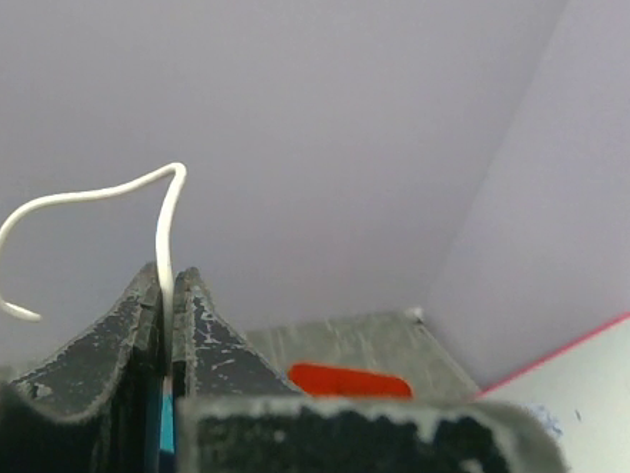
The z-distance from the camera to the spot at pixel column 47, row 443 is 3.9cm.
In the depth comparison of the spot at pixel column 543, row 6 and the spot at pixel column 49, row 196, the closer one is the spot at pixel column 49, row 196.
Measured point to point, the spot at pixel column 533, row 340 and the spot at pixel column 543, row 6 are 50.1cm apart.
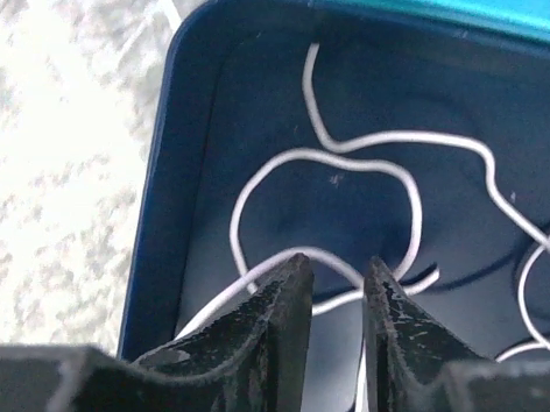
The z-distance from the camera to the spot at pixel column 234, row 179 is 17.9cm.
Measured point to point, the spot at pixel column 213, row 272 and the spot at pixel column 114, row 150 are 5.5cm apart.
